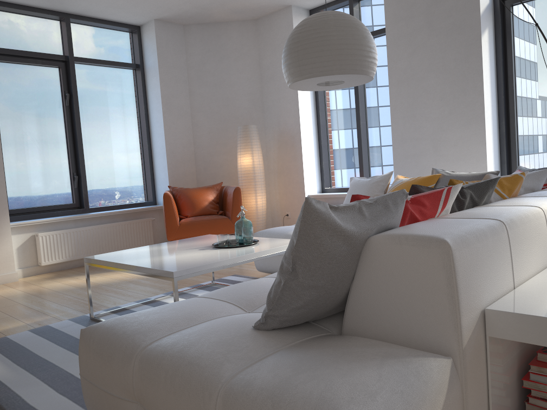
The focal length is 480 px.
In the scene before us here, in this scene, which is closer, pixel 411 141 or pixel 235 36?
pixel 411 141

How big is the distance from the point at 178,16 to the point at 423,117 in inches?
132

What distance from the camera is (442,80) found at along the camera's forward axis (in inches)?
189

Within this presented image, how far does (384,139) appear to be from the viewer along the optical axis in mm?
5846

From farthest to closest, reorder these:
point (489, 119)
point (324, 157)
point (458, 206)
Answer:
1. point (324, 157)
2. point (489, 119)
3. point (458, 206)

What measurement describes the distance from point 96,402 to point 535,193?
7.15 feet

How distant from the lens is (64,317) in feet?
11.3

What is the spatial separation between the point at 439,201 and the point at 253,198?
14.4 ft

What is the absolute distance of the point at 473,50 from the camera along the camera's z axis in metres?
4.55

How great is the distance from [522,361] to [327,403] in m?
0.88

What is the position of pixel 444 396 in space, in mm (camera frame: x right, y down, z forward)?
(425, 478, 1198)

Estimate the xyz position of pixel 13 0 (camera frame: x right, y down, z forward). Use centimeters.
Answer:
(-282, -222, 522)

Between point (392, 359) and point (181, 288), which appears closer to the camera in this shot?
point (392, 359)

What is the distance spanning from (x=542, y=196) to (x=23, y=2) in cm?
550

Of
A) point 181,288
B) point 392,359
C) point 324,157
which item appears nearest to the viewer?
point 392,359

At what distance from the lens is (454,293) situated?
128cm

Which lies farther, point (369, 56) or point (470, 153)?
point (470, 153)

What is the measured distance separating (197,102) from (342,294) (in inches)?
215

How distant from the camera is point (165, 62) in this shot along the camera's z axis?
6.29 meters

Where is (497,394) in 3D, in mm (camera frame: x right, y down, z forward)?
(660, 559, 1417)

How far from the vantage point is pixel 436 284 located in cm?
131

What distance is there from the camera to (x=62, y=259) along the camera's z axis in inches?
211

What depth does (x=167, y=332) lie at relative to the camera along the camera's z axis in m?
1.61
